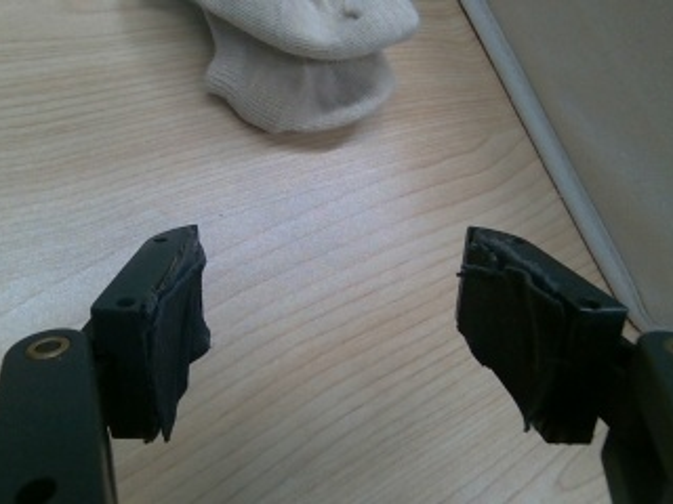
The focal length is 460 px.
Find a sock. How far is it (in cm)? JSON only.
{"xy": [291, 93], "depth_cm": 15.6}
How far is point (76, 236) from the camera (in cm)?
13.9
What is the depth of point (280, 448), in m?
0.137
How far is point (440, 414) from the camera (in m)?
0.155
